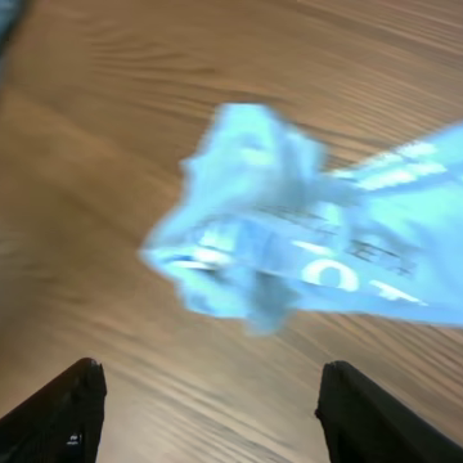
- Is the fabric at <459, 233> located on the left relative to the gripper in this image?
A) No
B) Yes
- A)
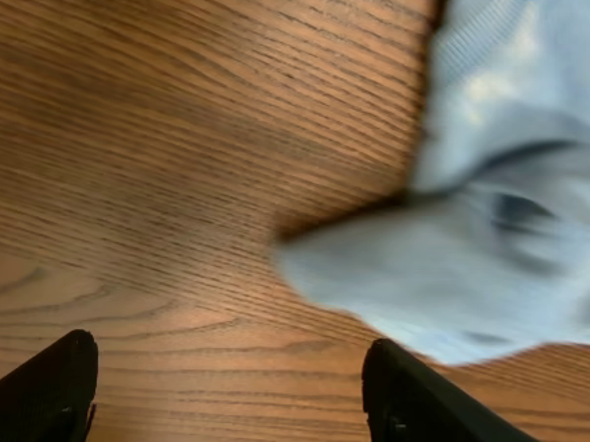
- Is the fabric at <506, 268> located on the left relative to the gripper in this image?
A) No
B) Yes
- A)
